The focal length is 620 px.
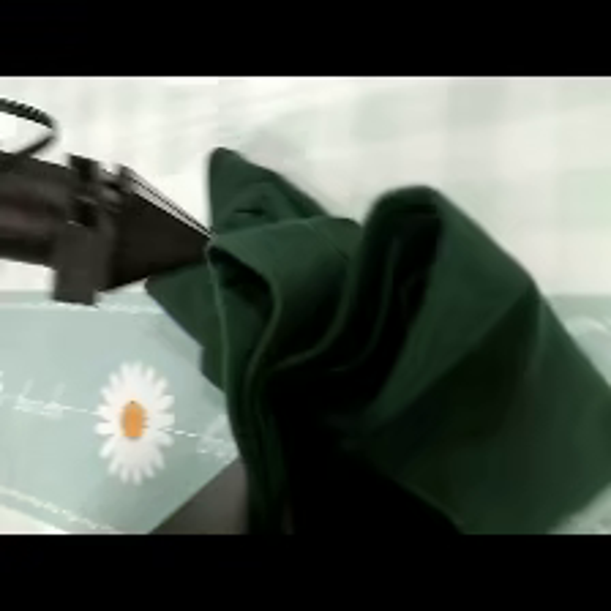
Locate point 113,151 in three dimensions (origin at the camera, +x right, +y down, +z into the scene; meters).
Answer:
(-0.170, -0.211, 0.700)

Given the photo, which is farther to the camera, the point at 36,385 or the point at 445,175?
the point at 36,385

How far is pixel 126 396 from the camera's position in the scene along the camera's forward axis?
0.646 m

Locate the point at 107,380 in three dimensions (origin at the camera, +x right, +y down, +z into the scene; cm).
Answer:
(-16.8, 4.4, 66.8)

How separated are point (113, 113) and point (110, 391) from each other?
0.314 meters

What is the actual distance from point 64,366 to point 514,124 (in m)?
0.529

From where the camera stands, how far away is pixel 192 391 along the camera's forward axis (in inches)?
23.14

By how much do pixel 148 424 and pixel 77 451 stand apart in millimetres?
118

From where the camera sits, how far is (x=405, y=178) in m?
0.469

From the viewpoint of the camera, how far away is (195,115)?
2.036 feet

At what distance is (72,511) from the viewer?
679mm

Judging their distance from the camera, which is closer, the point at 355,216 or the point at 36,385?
the point at 355,216

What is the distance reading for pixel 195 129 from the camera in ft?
2.028

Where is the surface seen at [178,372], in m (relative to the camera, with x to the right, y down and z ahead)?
(-0.083, 0.032, 0.602)

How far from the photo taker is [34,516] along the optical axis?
2.367 ft

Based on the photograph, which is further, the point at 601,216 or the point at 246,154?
the point at 246,154

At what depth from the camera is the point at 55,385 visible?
0.725 m

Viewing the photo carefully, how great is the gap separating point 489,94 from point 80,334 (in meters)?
0.483

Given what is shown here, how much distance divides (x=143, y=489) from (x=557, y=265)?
1.384 ft

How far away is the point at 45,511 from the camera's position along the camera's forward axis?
0.709 meters

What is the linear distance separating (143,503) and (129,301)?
20.8 centimetres
